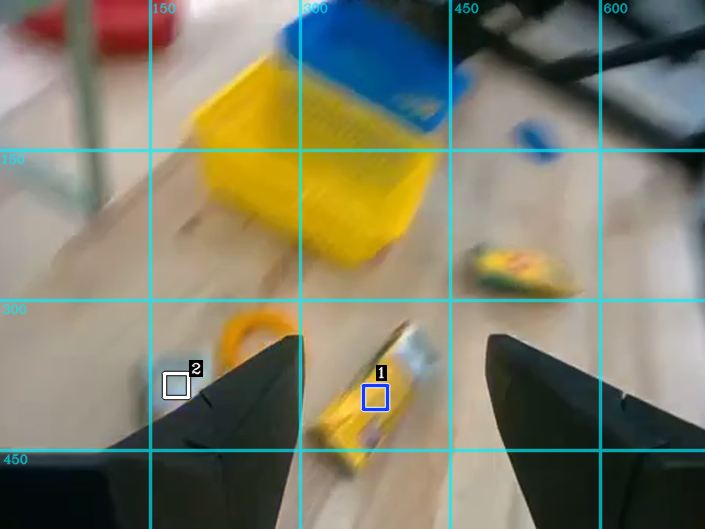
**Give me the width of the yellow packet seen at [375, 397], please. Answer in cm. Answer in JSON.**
{"answer_cm": 3.3}

